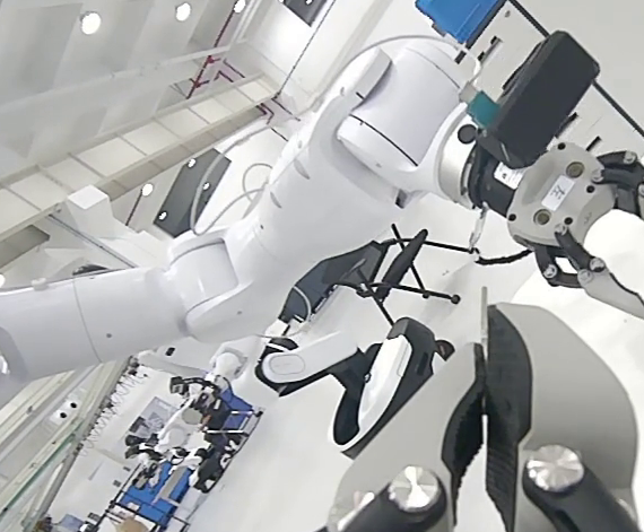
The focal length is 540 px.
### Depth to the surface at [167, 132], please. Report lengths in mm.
6552 mm

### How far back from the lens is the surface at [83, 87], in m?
5.723 m

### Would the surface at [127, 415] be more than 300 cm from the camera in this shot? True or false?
true

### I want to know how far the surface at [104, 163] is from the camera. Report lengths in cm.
622.6 cm

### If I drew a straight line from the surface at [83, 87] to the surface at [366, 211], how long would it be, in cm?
589.4 cm

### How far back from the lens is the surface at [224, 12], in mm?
6720 mm

